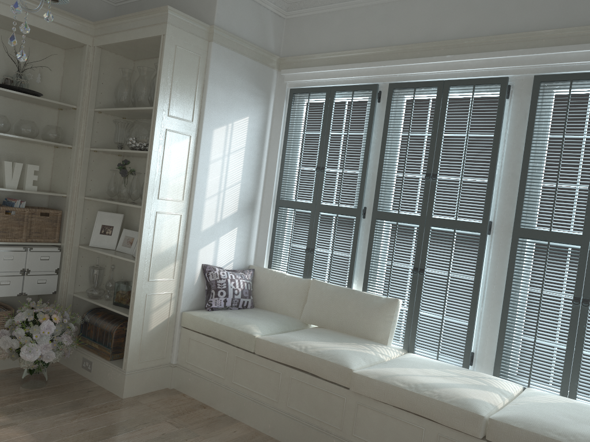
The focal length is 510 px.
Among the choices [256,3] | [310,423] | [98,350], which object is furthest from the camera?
[256,3]

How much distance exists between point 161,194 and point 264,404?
1.66 m

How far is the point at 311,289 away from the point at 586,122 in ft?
7.28

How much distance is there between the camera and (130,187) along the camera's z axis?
4090mm

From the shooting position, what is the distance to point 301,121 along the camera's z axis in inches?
174

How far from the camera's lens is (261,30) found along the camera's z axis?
14.1 feet

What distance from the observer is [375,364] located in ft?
10.7

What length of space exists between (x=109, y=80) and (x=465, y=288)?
10.8ft

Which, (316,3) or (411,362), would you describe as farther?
(316,3)

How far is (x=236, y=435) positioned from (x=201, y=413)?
393 millimetres

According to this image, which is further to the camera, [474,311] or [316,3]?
[316,3]

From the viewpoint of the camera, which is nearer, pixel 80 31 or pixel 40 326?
pixel 40 326

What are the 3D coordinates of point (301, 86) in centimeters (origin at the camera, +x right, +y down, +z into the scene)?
(5, -116, 439)

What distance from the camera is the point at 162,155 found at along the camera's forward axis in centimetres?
371

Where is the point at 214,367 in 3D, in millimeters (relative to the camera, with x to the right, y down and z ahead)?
(-594, 1076, 3751)

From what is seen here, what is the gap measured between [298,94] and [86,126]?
5.84 ft

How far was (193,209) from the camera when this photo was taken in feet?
13.0

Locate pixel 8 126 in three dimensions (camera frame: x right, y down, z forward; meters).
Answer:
(-2.17, -0.71, 3.87)

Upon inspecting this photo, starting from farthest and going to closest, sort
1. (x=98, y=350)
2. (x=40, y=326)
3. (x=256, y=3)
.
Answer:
(x=256, y=3), (x=98, y=350), (x=40, y=326)

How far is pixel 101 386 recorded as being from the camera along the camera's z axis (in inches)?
151

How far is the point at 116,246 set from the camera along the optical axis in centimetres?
450

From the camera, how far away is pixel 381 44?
3921 millimetres

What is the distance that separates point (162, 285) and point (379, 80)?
228 cm
